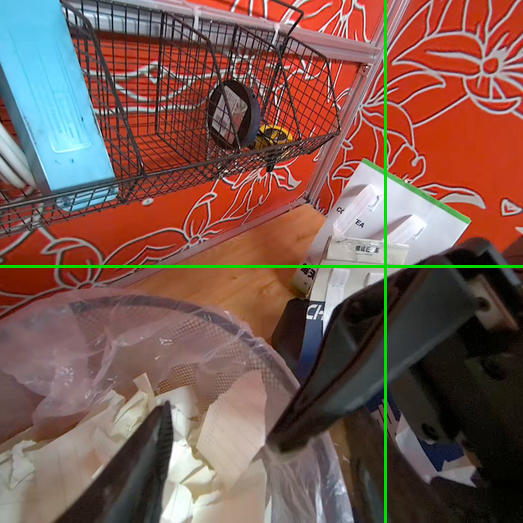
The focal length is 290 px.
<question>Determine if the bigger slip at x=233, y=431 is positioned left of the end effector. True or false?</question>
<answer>True.</answer>
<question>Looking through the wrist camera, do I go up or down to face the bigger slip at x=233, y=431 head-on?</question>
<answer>down</answer>
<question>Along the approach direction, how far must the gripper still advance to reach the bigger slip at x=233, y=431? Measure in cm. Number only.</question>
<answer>7.0</answer>
